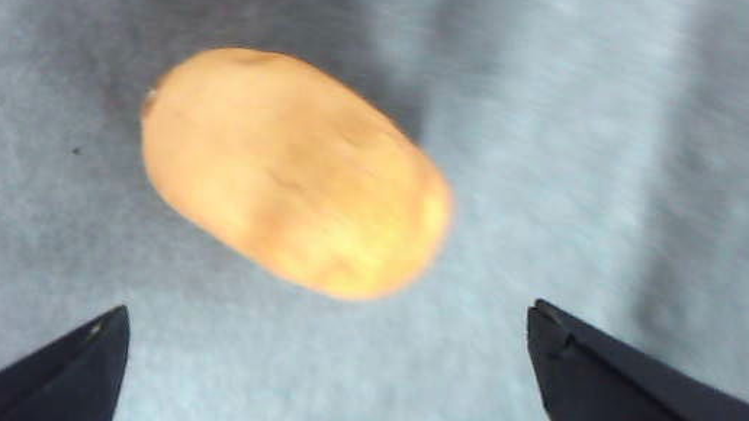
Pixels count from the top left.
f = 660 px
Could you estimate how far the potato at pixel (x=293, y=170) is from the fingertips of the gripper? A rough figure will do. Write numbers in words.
five centimetres
